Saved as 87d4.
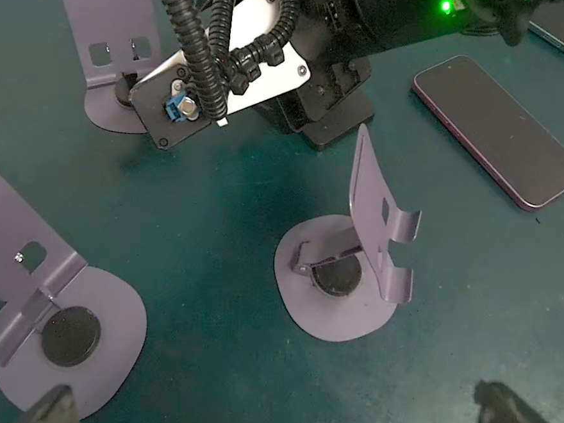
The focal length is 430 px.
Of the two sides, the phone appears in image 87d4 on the right.
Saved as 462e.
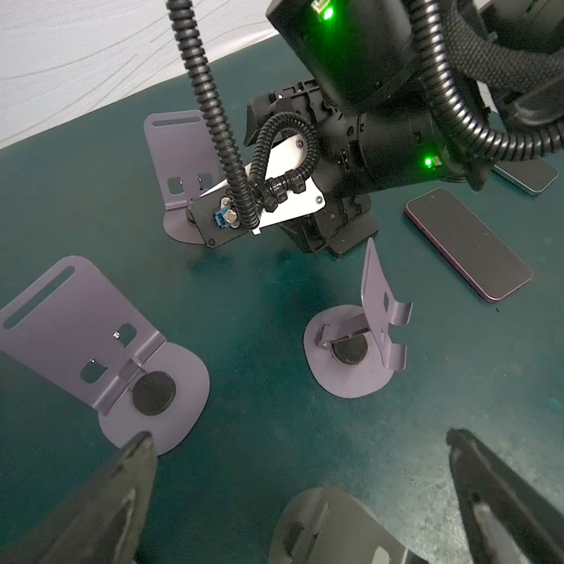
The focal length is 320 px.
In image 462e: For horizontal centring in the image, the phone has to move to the left.
